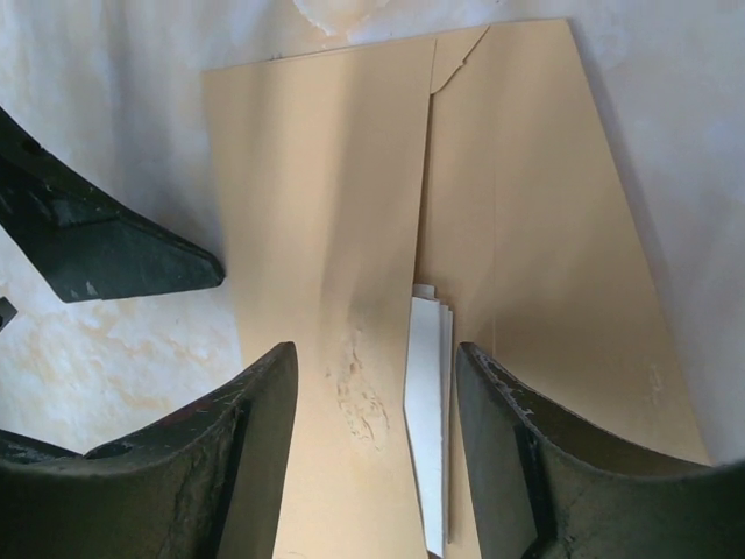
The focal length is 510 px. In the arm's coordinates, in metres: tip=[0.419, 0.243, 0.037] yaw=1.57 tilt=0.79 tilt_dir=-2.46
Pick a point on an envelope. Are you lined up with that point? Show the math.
Envelope: pixel (412, 157)
Where the gripper would land if it went straight down: (405, 334)
Offset right in the picture ≈ 0.003 m
Offset up in the picture ≈ 0.055 m
Picture right, in the arm's axes = (cos(yaw), sin(yaw)) = (cos(1.57), sin(1.57)) = (0.001, 1.000)
Picture up, in the arm's axes = (-sin(yaw), cos(yaw)) = (-1.000, 0.001)
Move = offset right × picture right + offset up × picture up = 0.003 × (0.001, 1.000) + 0.055 × (-1.000, 0.001) = (-0.055, 0.003) m
Target = tip + move = (0.419, 0.243) + (-0.055, 0.003) = (0.364, 0.246) m
Distance to move = √((-0.055)² + 0.003²) = 0.055 m
Lined up (within 0.02 m)? 0.055 ≥ 0.02, so no
